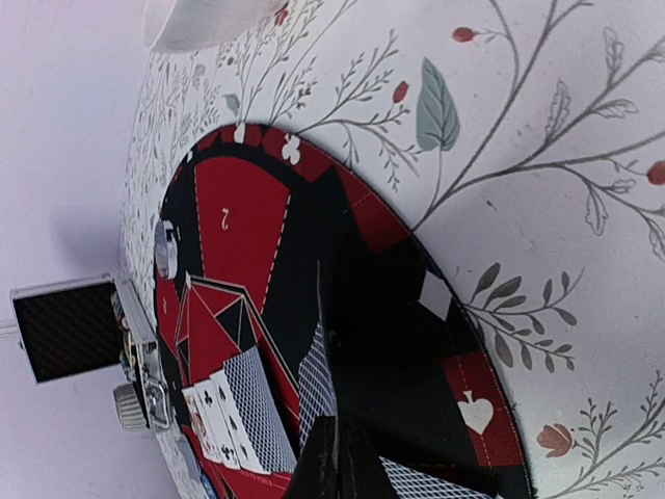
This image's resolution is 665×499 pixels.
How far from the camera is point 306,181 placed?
0.15m

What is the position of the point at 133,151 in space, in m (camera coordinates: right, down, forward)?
(-0.322, -0.154, 0.493)

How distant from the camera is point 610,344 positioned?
70 mm

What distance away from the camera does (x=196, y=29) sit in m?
0.13

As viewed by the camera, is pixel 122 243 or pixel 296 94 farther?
pixel 122 243

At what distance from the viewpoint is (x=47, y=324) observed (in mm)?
488

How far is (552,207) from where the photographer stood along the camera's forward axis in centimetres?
8.1

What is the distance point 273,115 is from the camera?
17.5 cm

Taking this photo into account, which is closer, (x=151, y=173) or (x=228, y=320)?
(x=228, y=320)

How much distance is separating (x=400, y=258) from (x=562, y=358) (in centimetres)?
6.2

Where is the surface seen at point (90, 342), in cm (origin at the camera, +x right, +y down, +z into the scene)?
(-48.2, 18.8, 57.1)

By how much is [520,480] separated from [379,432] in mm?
62

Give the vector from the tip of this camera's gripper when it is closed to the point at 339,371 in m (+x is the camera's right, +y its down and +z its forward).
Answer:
(0.001, 0.002, 0.055)

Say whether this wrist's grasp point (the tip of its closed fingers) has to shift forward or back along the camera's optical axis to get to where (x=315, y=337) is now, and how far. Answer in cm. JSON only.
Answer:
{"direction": "forward", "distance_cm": 6.0}

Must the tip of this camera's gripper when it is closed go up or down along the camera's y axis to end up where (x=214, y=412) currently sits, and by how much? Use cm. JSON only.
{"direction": "down", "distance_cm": 9.7}

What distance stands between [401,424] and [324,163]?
10.9 centimetres

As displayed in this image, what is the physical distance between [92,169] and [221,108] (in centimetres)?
45.0

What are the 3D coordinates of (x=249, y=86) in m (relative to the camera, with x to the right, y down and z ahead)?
(-0.050, -0.096, 0.193)

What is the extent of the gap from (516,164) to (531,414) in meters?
0.07

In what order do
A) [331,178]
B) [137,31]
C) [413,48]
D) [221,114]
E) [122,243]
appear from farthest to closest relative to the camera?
[122,243] > [137,31] > [221,114] > [331,178] > [413,48]

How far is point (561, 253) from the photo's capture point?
0.08 m

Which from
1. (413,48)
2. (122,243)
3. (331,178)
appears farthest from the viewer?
(122,243)

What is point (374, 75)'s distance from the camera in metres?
0.12

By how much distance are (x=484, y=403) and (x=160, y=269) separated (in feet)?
1.09

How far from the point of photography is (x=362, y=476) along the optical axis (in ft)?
0.20

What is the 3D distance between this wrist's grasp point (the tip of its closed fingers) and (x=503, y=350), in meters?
0.05
